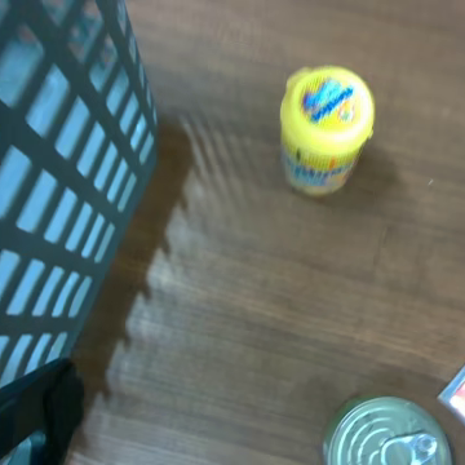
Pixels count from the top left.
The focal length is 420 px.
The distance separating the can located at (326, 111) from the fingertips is 18.4 centimetres.
